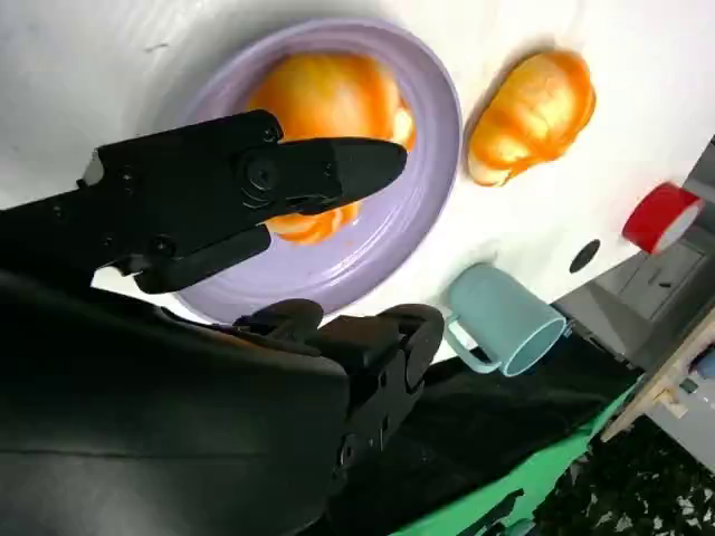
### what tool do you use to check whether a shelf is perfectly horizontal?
a spirit level

### Between the plate near (441, 168) and the spot at (656, 92), what's the distance (cm)? Roughly is fine.
30 cm

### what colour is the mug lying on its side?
the mug is a pale blue-green.

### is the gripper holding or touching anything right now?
maybe the bread under it

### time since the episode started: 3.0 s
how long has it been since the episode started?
3.0 s

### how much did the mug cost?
i can't tell the mug's price from a photo.

